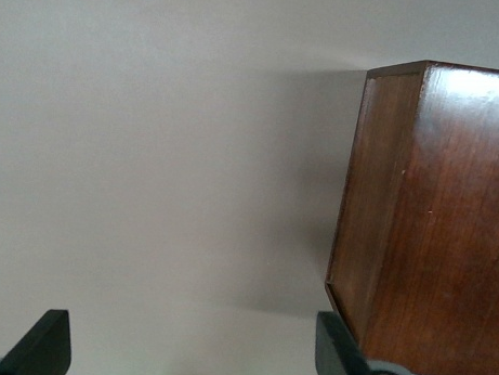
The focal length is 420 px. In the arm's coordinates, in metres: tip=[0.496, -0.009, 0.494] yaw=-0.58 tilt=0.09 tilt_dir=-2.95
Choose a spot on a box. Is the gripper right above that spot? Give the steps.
Box: at (454, 224)
Where the gripper would land: (234, 165)
Offset right in the picture ≈ 0.239 m
Offset up in the picture ≈ -0.036 m
Picture right, in the arm's axes = (cos(yaw), sin(yaw)) = (cos(-0.58), sin(-0.58)) = (0.836, -0.548)
Picture up, in the arm's axes = (-sin(yaw), cos(yaw)) = (0.548, 0.836)
Move = offset right * picture right + offset up * picture up = 0.239 * (0.836, -0.548) + (-0.036) * (0.548, 0.836) = (0.180, -0.161) m
Goal = tip + move = (0.496, -0.009) + (0.180, -0.161) = (0.676, -0.170) m
Length of the move = sqrt(0.180^2 + (-0.161)^2) = 0.241 m
Lined up (within 0.02 m)? 0.241 >= 0.02, so no
